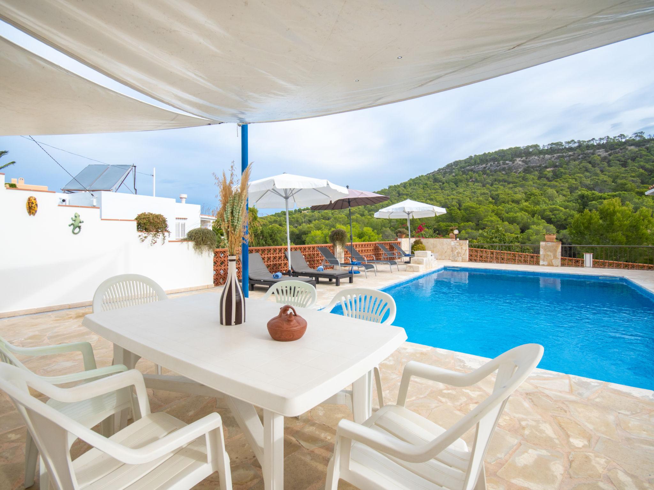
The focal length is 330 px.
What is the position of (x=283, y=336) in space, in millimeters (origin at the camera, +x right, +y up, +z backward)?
(-202, -421, -1527)

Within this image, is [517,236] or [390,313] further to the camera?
[517,236]

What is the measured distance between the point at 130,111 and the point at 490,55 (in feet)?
10.7

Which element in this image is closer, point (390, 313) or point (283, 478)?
point (283, 478)

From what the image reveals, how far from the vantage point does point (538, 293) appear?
24.7 feet

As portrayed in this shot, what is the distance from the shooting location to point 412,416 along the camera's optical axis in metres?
1.47

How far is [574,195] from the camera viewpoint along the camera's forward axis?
18922 millimetres

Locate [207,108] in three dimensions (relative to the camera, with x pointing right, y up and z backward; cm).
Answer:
(-123, 141, -342)

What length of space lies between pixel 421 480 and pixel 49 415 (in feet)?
3.68

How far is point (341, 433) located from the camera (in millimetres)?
1083

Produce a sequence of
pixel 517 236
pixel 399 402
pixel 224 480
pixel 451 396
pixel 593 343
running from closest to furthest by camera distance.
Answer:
pixel 224 480
pixel 399 402
pixel 451 396
pixel 593 343
pixel 517 236

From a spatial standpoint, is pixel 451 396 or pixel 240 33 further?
pixel 451 396

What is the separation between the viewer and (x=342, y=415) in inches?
85.7

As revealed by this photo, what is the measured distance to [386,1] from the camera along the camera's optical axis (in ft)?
5.53

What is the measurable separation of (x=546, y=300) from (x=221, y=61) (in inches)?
283

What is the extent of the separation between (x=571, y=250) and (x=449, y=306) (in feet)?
28.6

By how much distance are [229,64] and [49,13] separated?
40.2 inches

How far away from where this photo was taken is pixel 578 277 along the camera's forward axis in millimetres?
9430

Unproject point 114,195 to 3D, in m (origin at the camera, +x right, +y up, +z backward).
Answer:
(-11.14, 2.62, -17.41)

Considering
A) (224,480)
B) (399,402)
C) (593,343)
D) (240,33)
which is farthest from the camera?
(593,343)

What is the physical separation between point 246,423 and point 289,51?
223cm

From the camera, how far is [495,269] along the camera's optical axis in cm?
1050

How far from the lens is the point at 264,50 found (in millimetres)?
2219
